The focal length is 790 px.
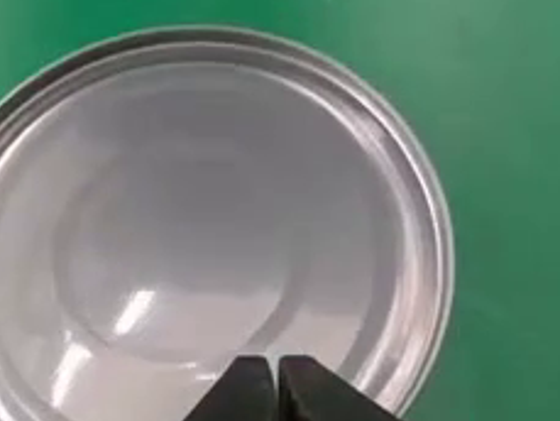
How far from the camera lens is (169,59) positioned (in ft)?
0.434

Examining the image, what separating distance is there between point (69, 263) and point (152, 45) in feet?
0.129

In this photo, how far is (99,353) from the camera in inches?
4.91

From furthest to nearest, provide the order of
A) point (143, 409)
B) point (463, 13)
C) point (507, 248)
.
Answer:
point (463, 13)
point (507, 248)
point (143, 409)

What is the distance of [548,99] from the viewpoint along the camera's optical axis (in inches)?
6.91

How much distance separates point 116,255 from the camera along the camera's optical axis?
0.129m

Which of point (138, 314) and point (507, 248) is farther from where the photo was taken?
point (507, 248)

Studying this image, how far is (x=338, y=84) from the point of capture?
0.433 ft

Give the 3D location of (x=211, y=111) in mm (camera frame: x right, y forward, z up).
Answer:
(-12, 132, 16)

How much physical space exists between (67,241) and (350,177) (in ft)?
0.157

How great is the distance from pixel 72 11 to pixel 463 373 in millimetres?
119

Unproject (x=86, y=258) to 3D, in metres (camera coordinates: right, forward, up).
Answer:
(-0.032, 0.129, -0.008)

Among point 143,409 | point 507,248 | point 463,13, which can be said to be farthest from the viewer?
point 463,13

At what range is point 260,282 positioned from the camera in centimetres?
12.9

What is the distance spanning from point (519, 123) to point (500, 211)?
2.1 cm

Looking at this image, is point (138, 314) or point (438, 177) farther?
point (438, 177)

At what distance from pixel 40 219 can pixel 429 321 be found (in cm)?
6.5

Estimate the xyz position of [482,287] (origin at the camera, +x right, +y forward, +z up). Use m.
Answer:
(0.039, 0.157, -0.015)

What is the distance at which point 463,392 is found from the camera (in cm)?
14.8

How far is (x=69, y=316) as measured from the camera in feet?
0.414

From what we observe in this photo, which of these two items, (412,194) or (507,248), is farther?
(507,248)

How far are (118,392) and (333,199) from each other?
4.6cm

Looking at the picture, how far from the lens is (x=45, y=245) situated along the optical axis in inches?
5.05
